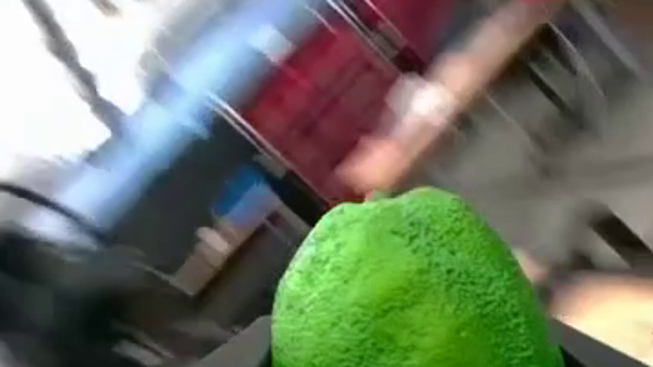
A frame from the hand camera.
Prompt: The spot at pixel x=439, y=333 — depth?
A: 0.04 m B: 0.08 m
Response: B

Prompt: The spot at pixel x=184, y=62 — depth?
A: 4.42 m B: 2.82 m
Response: A

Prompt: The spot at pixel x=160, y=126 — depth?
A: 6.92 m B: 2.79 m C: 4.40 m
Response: C

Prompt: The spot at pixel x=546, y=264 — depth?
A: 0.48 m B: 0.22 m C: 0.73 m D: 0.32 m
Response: C

